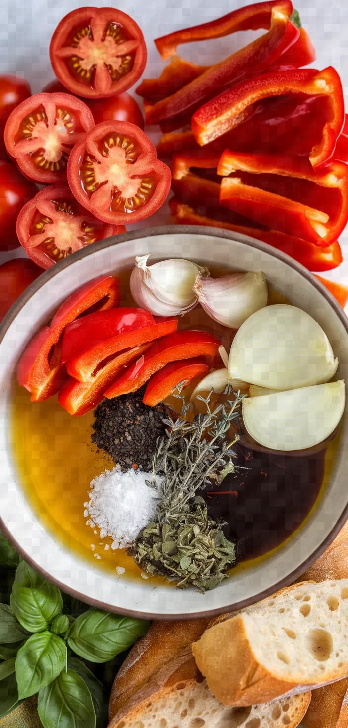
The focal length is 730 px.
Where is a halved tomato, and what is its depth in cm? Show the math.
Location: (58, 226)
Opposite edges: (16, 227), (123, 227)
Apparent size = 123 - 16 = 107 px
Physical size ≈ 4.6 cm
Distance = focal length * physical size / apparent size = 730 * 4.6 / 107 = 31.4 cm
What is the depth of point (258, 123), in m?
0.32
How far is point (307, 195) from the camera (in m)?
0.32
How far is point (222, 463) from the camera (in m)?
0.31
